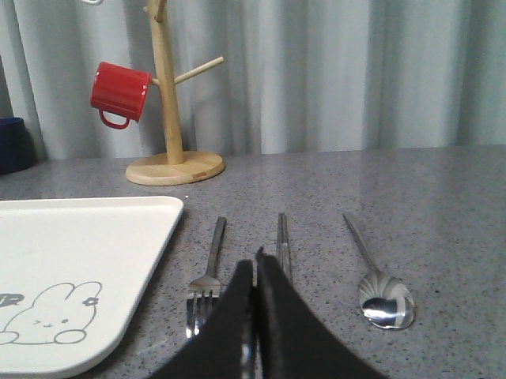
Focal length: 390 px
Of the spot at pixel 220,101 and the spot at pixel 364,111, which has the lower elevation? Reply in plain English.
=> The one that's lower is the spot at pixel 364,111.
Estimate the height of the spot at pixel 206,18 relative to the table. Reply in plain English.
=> The spot at pixel 206,18 is 0.220m above the table.
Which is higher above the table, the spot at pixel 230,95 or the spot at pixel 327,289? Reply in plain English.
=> The one that's higher is the spot at pixel 230,95.
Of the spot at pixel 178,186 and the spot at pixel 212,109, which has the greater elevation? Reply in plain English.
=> Of the spot at pixel 178,186 and the spot at pixel 212,109, the spot at pixel 212,109 is higher.
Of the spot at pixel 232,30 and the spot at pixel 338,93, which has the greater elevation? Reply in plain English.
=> Of the spot at pixel 232,30 and the spot at pixel 338,93, the spot at pixel 232,30 is higher.
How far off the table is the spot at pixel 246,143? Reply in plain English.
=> The spot at pixel 246,143 is 0.015m above the table.
